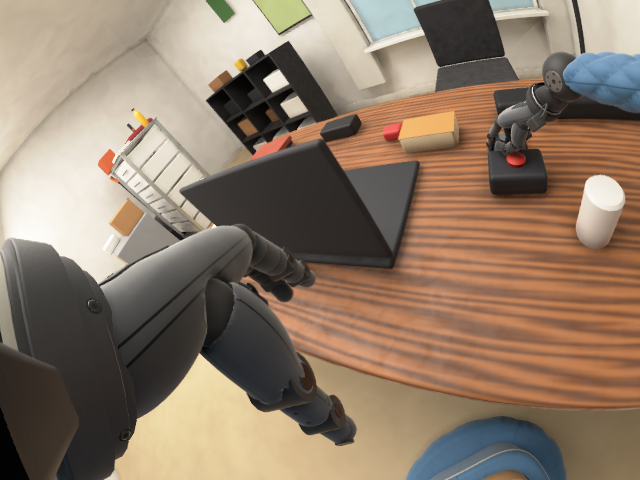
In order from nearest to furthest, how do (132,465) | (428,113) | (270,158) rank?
1. (270,158)
2. (428,113)
3. (132,465)

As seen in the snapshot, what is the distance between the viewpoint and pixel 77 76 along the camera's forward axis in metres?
1.894

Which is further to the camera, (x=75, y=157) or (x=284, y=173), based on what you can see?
(x=75, y=157)

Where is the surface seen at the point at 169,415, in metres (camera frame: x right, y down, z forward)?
(-1.141, 1.331, 1.494)

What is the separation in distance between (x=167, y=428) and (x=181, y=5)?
4.599 m

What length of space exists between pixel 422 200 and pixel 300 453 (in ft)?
3.924

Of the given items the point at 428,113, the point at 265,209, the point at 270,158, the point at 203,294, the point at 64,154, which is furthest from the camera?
the point at 64,154

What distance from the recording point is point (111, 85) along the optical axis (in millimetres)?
2530

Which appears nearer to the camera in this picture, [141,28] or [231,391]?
[231,391]

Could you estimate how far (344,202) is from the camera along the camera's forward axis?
15.15 inches

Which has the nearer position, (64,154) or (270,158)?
(270,158)

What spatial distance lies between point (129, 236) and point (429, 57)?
3329 millimetres

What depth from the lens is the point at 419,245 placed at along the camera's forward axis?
476 mm

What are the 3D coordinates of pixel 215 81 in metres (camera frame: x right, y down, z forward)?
(-1.155, -1.752, 2.439)

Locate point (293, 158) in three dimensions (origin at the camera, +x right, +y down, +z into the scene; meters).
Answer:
(-0.036, -0.109, 0.346)

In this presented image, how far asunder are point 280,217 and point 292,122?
2.554m

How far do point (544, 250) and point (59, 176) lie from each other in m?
4.173

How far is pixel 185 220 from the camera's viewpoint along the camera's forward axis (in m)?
2.651

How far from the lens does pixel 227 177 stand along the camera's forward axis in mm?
450

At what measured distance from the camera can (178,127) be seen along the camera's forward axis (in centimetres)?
349.0

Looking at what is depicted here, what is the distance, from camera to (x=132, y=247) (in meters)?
2.031

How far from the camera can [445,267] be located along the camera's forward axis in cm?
42.0

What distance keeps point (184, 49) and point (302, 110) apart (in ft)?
7.769
